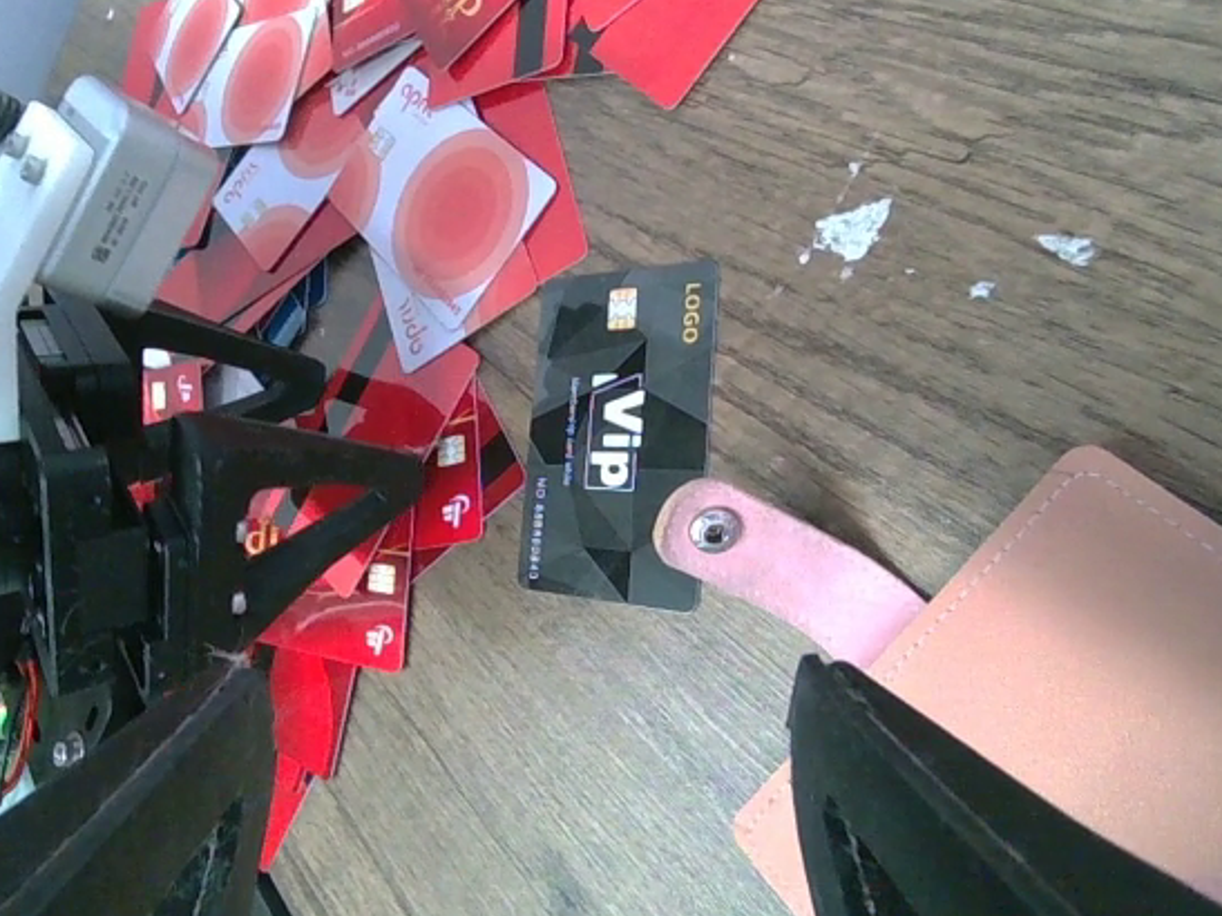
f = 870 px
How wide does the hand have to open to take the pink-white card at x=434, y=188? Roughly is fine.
Somewhere near 5 cm.
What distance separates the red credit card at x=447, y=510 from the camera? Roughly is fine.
26 cm from the camera.
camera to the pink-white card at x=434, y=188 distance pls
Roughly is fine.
Roughly 28 cm.
